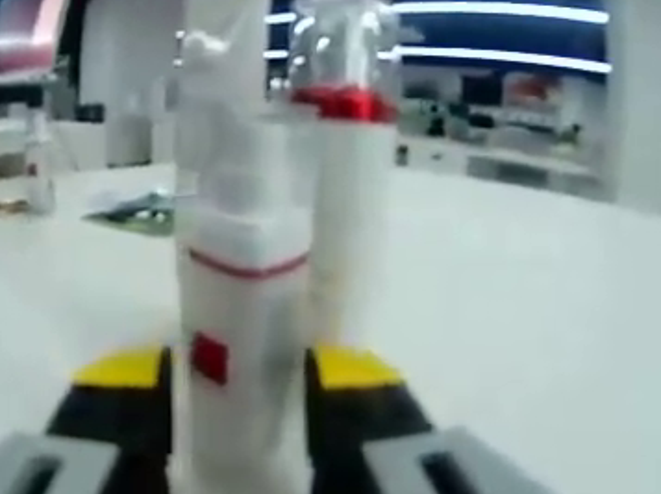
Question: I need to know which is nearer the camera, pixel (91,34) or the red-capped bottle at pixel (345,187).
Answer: The red-capped bottle at pixel (345,187)

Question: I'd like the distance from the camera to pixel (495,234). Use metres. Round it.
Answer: Roughly 0.47 m

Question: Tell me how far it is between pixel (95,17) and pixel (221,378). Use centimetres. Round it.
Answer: Roughly 531 cm

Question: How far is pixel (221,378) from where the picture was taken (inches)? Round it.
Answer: Roughly 4 in

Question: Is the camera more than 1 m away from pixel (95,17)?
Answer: Yes

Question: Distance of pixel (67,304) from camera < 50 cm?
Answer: Yes

